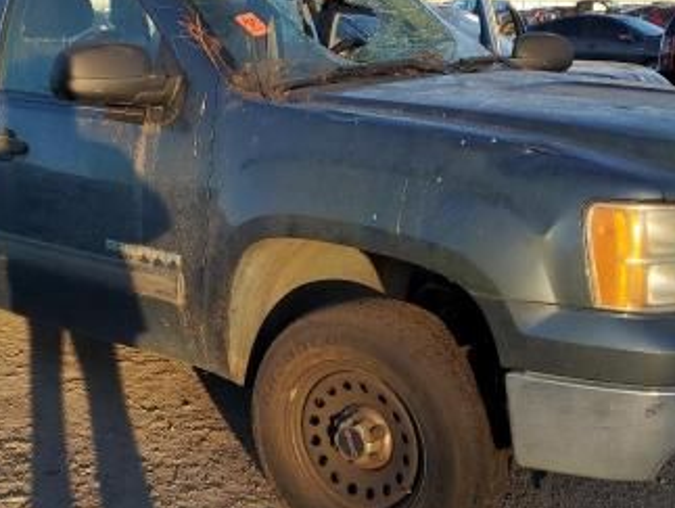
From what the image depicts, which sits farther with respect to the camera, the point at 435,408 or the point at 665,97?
the point at 665,97

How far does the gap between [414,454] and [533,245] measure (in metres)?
0.77

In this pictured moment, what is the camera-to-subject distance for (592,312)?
2.82 metres

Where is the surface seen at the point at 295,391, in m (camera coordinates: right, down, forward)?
(-0.13, 0.43, 3.39)

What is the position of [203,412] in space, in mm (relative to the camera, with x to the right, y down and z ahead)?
(-570, 676, 4570)

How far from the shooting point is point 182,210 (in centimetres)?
351

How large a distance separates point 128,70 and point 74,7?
751 mm

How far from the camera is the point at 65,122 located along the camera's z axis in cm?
379

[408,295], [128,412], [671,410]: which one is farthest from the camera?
[128,412]

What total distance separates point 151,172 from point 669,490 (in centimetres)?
217

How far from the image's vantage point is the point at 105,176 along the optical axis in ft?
12.1

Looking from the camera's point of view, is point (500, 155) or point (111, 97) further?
point (111, 97)

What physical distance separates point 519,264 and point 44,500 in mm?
1914

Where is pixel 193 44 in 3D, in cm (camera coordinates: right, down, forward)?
(-48, -69, 355)

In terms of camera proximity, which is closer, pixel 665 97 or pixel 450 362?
pixel 450 362

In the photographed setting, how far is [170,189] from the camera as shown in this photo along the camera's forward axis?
11.6 ft

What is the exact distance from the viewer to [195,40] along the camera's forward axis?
11.7 feet

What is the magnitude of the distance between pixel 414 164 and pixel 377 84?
0.77 m

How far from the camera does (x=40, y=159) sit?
385 centimetres

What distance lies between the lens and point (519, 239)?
2841 millimetres

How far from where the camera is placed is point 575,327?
2.82 meters

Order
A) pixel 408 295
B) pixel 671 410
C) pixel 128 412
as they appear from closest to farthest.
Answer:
pixel 671 410, pixel 408 295, pixel 128 412

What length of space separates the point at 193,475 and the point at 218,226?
1.07 metres
